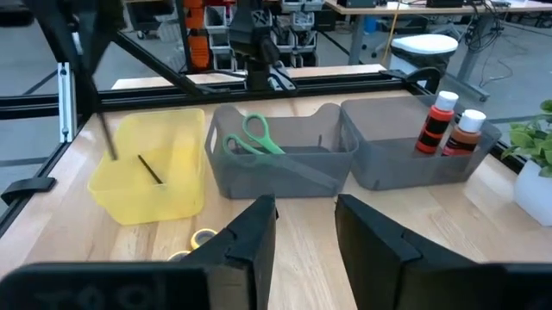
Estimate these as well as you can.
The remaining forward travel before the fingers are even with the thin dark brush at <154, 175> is eleven inches.
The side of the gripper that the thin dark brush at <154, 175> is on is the left.
